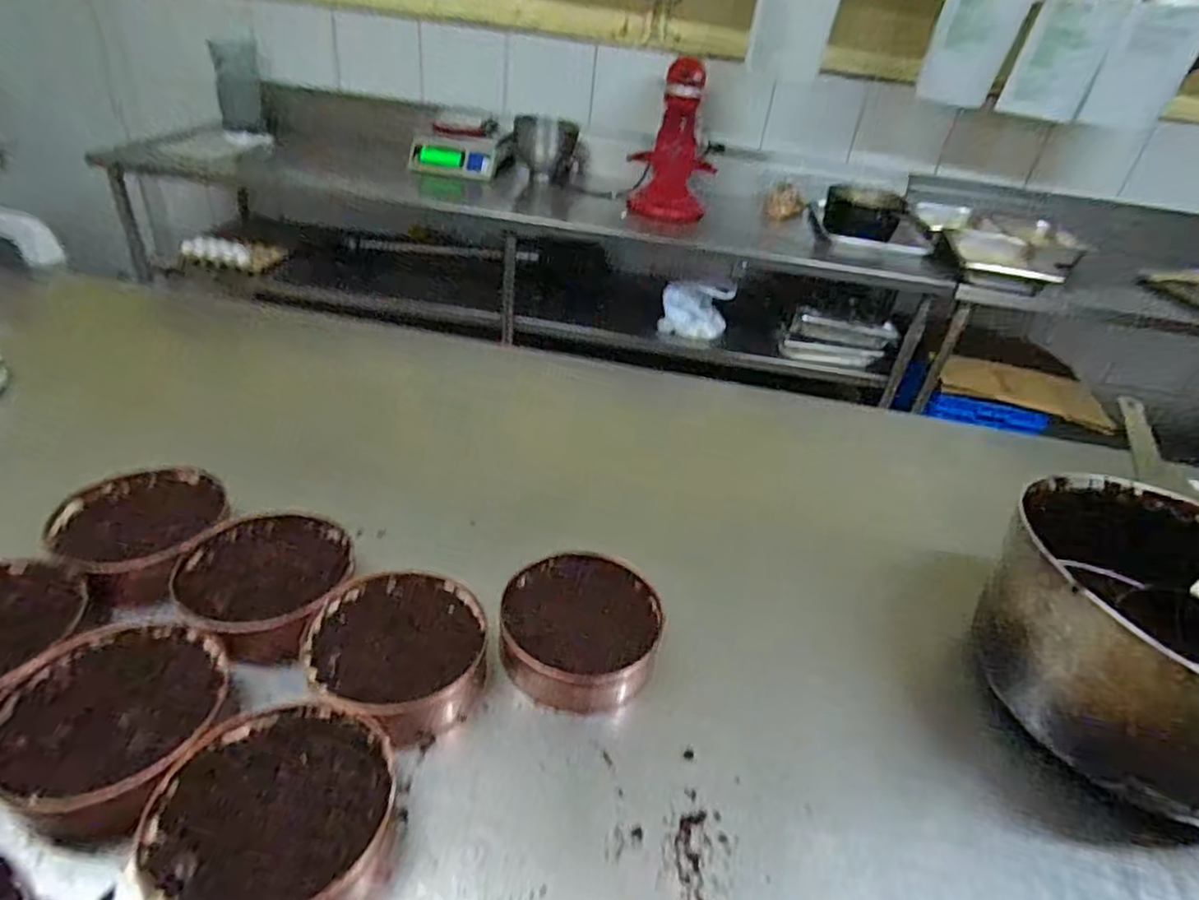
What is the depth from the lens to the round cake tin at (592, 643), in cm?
61.6
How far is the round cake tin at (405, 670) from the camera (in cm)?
57.2
